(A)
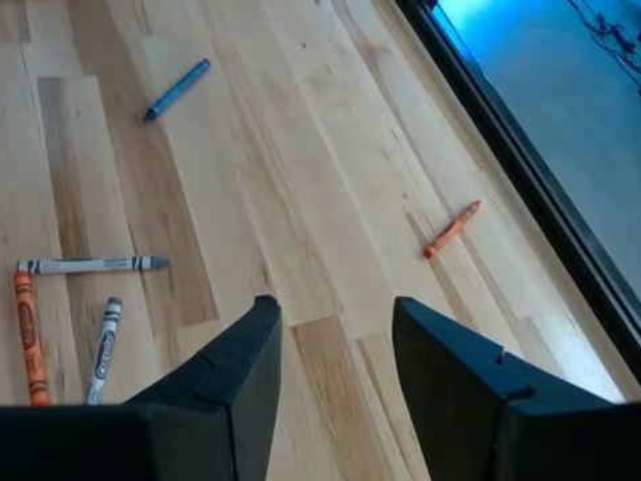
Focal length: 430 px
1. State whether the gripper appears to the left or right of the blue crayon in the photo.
Right
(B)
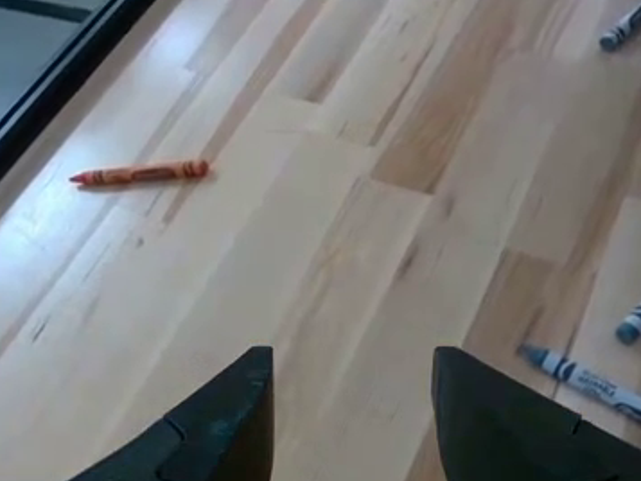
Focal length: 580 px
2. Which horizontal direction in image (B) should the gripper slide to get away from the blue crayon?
Left
